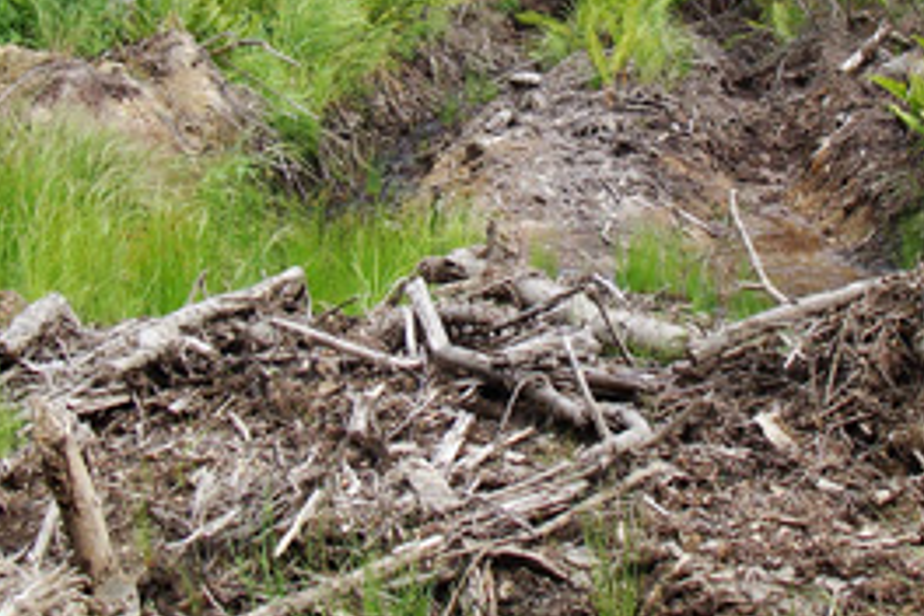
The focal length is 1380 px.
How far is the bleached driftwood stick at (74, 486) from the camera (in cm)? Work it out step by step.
Endpoints: (44, 400), (113, 596)
Actual size ≈ 37.3 cm
Size in the image = √((113 − 44)² + (596 − 400)²) = 208 px
Depth = focal length × actual size / size in the image = 1380 × 37.3 / 208 = 247.5 cm
